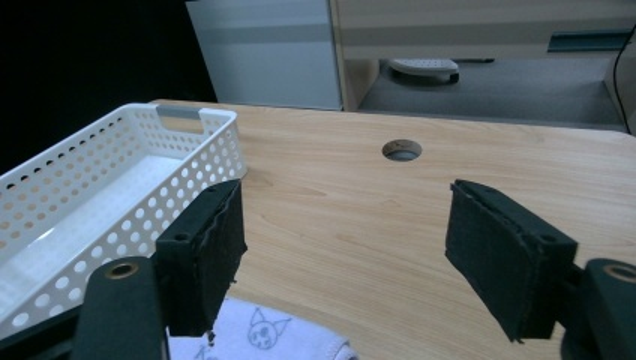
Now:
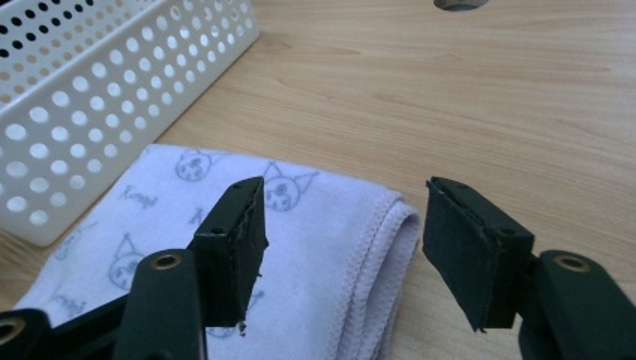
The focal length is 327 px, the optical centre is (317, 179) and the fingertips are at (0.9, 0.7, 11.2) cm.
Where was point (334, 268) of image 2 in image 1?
out of view
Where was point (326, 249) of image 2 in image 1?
out of view
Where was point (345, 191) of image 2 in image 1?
[309, 336]
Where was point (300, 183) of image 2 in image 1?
[278, 327]
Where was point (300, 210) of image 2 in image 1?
[277, 349]
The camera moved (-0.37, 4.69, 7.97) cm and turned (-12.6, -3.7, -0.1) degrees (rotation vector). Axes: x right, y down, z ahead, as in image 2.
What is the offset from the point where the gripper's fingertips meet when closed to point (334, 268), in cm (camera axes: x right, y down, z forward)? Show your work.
Same point in image 1: out of view, so can't triangulate
Depth by eye: about 12.7 cm
Right of the camera = (x - centre x) * depth / focal length = (334 - 317) * 12.7 / 327 = 0.7 cm
Down from the camera = (y - centre y) * depth / focal length = (268 - 179) * 12.7 / 327 = 3.5 cm
Offset = (right, down, depth) - fingertips = (0.7, 3.5, 12.7) - (0.9, 0.7, 11.2) = (-0.2, 2.8, 1.5) cm
Would closing now pinch that exact spot? no
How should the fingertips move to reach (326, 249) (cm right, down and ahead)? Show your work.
Same point in image 1: out of view, so can't triangulate
Depth by eye: about 13.3 cm
Right of the camera = (x - centre x) * depth / focal length = (326 - 317) * 13.3 / 327 = 0.4 cm
Down from the camera = (y - centre y) * depth / focal length = (249 - 179) * 13.3 / 327 = 2.8 cm
Offset = (right, down, depth) - fingertips = (0.4, 2.8, 13.3) - (0.9, 0.7, 11.2) = (-0.5, 2.1, 2.1) cm
Would closing now pinch that exact spot? no
